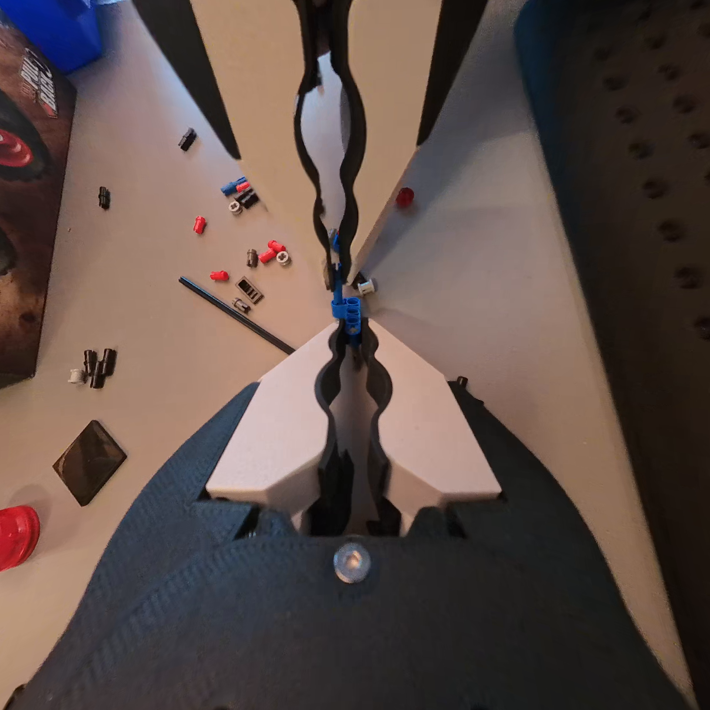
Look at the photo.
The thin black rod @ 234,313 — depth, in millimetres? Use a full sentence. In camera coordinates, the thin black rod @ 234,313 has a depth of 169 mm.
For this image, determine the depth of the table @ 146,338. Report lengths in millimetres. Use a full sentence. From the lens, the table @ 146,338 is about 181 mm away.
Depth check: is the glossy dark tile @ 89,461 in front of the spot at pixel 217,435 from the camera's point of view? No.
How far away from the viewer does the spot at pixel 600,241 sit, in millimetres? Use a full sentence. The camera sees the spot at pixel 600,241 at a depth of 136 mm.
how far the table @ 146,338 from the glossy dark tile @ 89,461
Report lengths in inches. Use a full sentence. distance from the table @ 146,338 to the glossy dark tile @ 89,461 is roughly 2.9 in
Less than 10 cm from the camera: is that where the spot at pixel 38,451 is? No.
